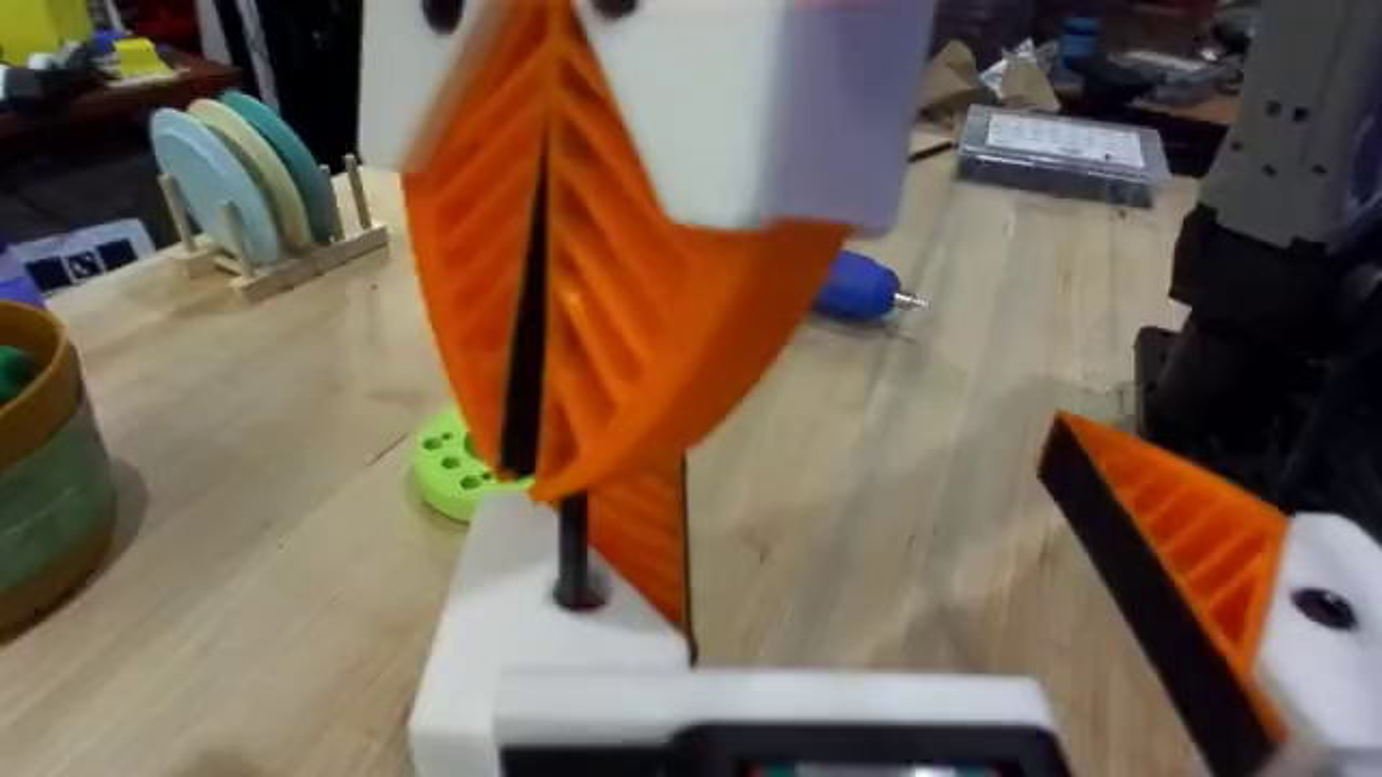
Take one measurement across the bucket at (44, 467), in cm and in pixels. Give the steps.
Actual size: about 12.0 cm
Edge pixels: (59, 322), (59, 603)
Apparent size = 603 - 322 = 281 px
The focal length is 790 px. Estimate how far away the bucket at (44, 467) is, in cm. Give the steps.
Distance = focal length * actual size / apparent size = 790 * 12.0 / 281 = 33.7 cm
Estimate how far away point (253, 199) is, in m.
0.515
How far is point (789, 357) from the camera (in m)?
0.521
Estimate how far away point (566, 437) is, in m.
0.140
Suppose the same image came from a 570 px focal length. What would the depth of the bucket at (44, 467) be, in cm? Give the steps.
Distance = focal length * actual size / apparent size = 570 * 12.0 / 281 = 24.3 cm
